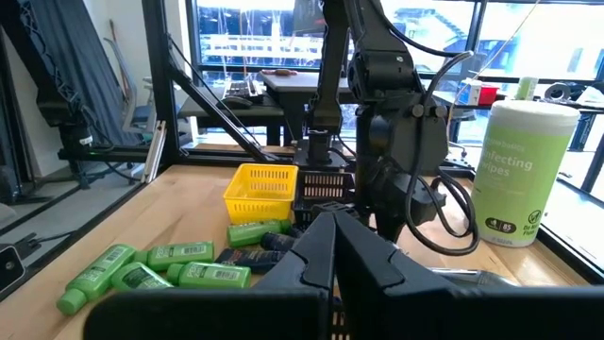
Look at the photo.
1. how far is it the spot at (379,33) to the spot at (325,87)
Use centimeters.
About 26.3 cm.
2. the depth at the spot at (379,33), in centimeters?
About 38.1 cm.
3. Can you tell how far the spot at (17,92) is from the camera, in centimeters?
About 227.7 cm.
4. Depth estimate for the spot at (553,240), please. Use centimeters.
About 47.1 cm.
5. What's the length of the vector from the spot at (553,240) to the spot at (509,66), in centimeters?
About 361.6 cm.
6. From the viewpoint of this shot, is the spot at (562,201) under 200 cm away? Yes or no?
No.
